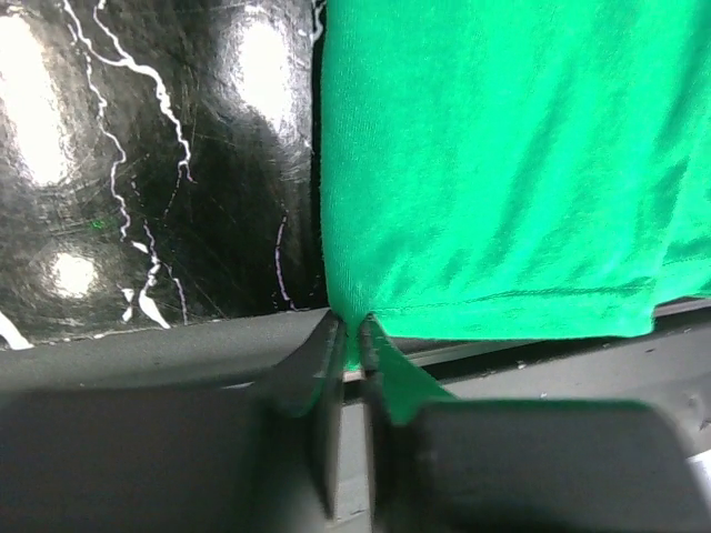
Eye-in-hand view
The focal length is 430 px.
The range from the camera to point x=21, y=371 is 11 cm.
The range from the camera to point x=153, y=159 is 10 cm.
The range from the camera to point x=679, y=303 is 22 cm.
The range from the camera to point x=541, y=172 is 14 cm.
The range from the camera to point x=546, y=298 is 16 cm.
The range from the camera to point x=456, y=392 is 18 cm.
